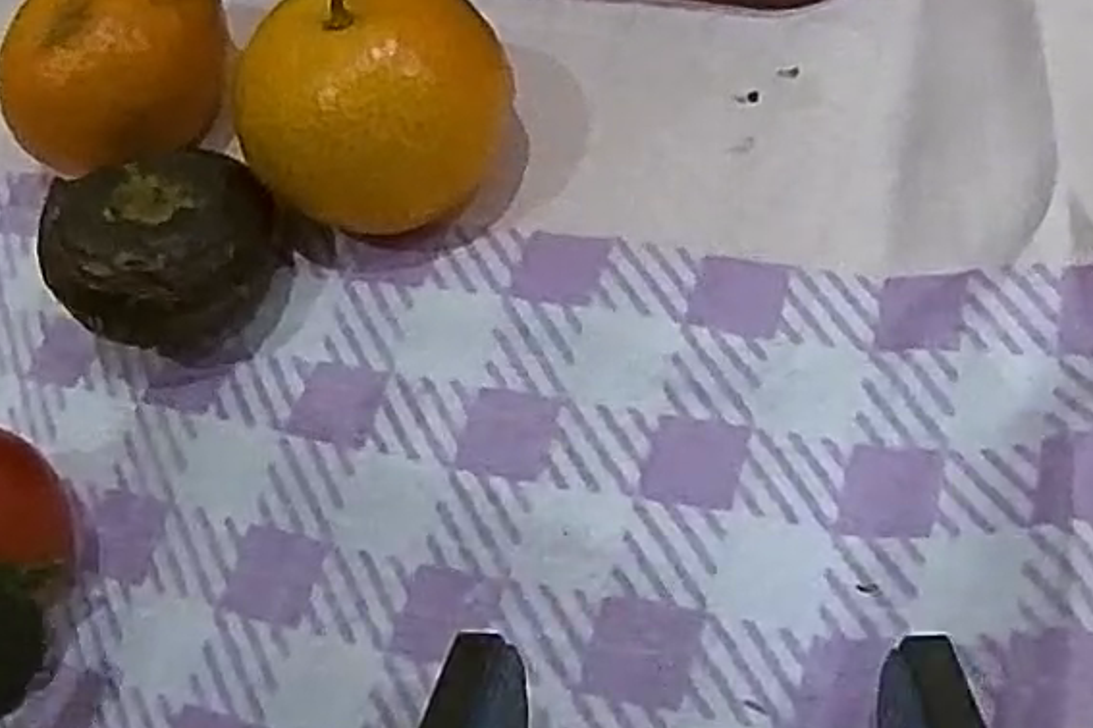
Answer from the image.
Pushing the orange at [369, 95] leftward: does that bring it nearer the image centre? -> No
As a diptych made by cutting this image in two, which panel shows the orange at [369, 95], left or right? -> Left
